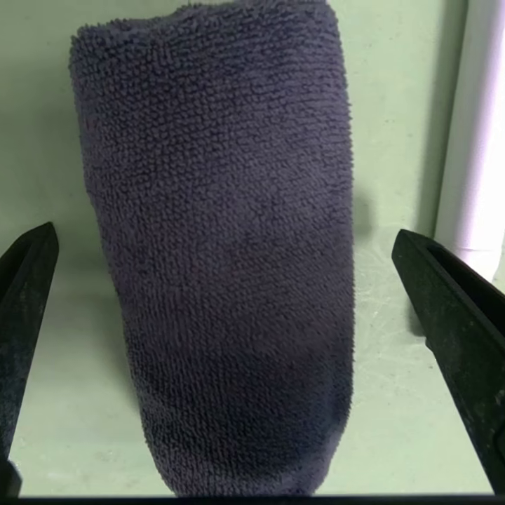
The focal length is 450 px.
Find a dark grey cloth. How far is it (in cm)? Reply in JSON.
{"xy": [209, 83], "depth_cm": 8.3}
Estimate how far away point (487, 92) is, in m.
0.118
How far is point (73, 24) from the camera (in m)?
0.113
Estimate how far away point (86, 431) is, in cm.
14.9
